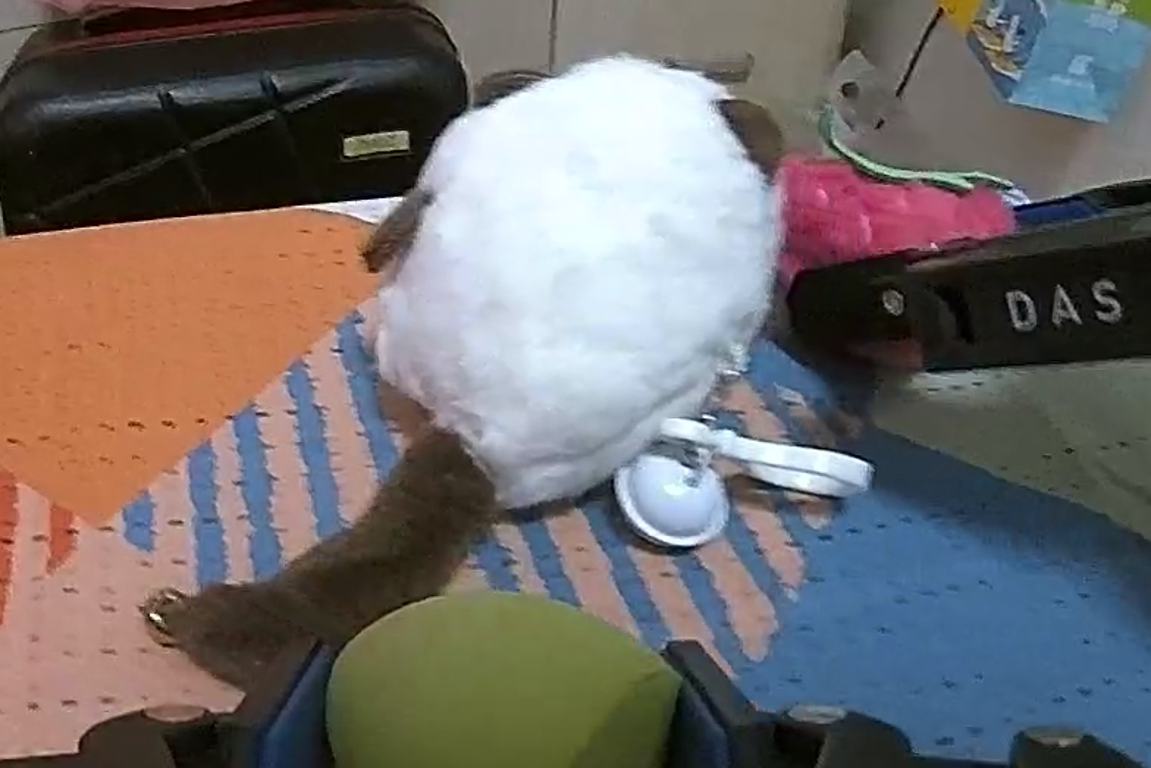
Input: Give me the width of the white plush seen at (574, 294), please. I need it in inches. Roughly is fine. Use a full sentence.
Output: Side to side, the width of the white plush seen at (574, 294) is about 3 in.
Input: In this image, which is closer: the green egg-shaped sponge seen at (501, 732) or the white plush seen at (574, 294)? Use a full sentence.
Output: Comparing the green egg-shaped sponge seen at (501, 732) and the white plush seen at (574, 294), the smaller distance from the camera belongs to the green egg-shaped sponge.
